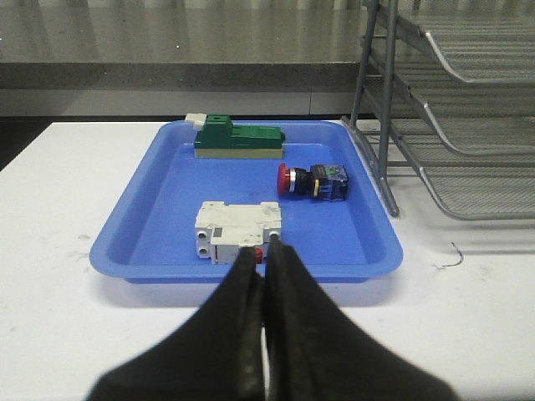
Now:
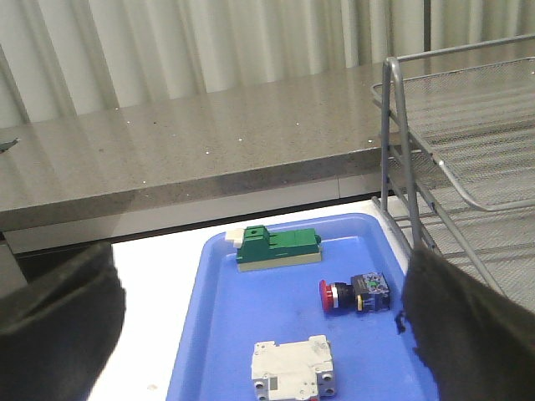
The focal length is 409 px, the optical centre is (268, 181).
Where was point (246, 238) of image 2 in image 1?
[207, 121]
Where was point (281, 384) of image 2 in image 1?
[225, 233]
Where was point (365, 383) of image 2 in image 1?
[311, 252]
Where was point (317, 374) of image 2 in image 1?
[264, 229]
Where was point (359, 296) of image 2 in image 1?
[316, 180]
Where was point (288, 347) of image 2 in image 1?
[238, 208]
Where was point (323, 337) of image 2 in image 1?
[276, 203]
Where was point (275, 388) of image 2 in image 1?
[218, 235]
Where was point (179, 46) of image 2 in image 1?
out of view
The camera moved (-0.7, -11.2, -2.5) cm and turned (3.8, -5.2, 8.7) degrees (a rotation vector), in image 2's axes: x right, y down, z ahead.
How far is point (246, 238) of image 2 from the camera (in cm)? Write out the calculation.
Same point in image 1: (207, 121)
Lens distortion: small
Without the rotation = (207, 121) rotated by (-3.8, 5.2, -8.7) degrees = (239, 156)
Parallax in y = 156 - 238 = -82 px
Pixels from centre = 156 - 181 = -25 px
Depth = (focal length * move down - pixels from centre * move ahead) / parallax = (409 * (-11.2) - (-25) * (-2.5)) / (-82) = (-4580.8 - 62.5) / (-82) = -4643.3 / (-82) = 56.6 cm
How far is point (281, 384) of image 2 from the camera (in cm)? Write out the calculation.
Same point in image 1: (225, 233)
Lens distortion: small
Without the rotation = (225, 233) rotated by (-3.8, 5.2, -8.7) degrees = (272, 264)
Parallax in y = 264 - 384 = -120 px
Pixels from centre = 264 - 181 = 83 px
Depth = (focal length * move down - pixels from centre * move ahead) / parallax = (409 * (-11.2) - 83 * (-2.5)) / (-120) = (-4580.8 - (-207.5)) / (-120) = -4373.3 / (-120) = 36.4 cm
